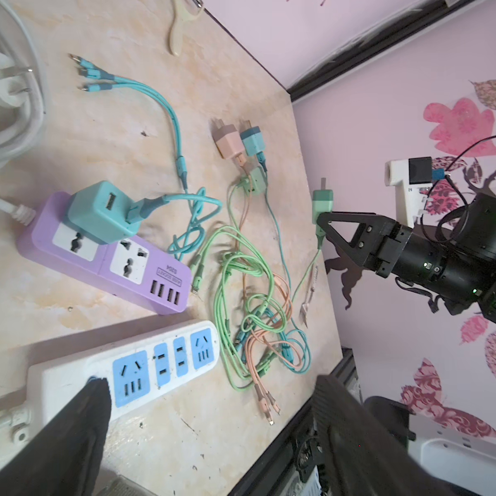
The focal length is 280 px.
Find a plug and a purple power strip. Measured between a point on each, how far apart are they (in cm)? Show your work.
Plug: pixel (99, 207), depth ≈ 19.1 cm
Purple power strip: pixel (53, 245), depth ≈ 20.7 cm
Offset across the image ≈ 4.8 cm
Depth offset = 20.7 − 19.1 = 1.6 cm
Total distance = √(offset across the image² + depth offset²) = √(4.8² + 1.6²) = 5.1 cm
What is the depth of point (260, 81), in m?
0.668
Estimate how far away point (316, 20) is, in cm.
66.6
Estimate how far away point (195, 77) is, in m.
0.454
